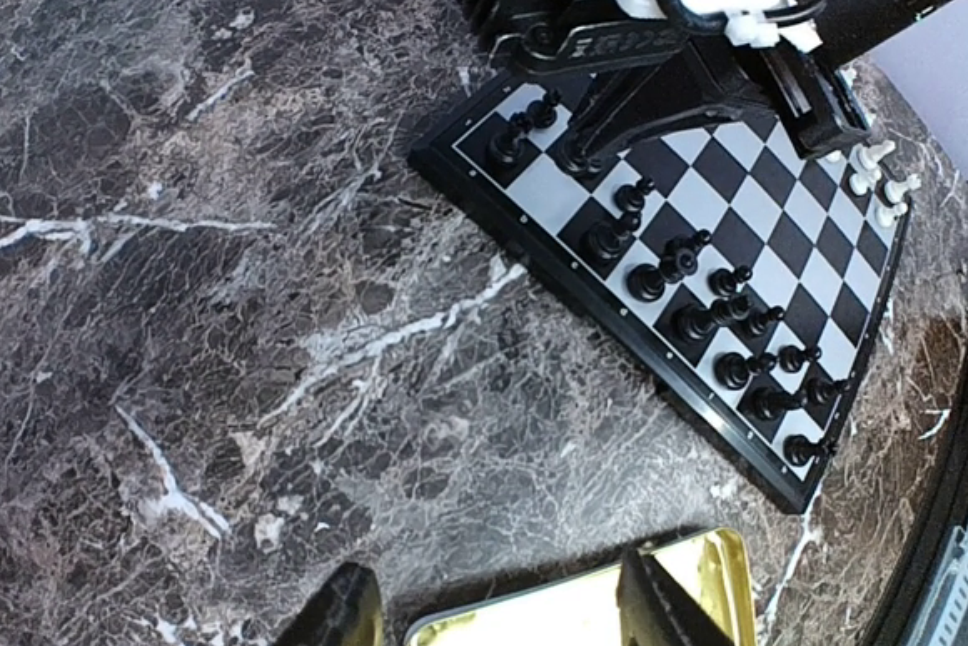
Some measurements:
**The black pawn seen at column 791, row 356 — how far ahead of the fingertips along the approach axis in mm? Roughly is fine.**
177

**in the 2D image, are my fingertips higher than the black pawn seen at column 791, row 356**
no

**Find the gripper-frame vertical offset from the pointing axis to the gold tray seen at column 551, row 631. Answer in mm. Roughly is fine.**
down: 148

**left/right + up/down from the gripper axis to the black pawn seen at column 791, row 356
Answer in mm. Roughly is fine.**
right: 162, then down: 62

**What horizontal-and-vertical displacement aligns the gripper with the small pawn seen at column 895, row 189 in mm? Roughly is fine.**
right: 304, then up: 8

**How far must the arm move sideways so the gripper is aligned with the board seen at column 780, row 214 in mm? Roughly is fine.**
right: 173

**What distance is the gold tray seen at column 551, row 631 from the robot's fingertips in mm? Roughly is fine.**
170

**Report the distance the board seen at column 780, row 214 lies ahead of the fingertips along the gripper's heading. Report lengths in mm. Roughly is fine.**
241

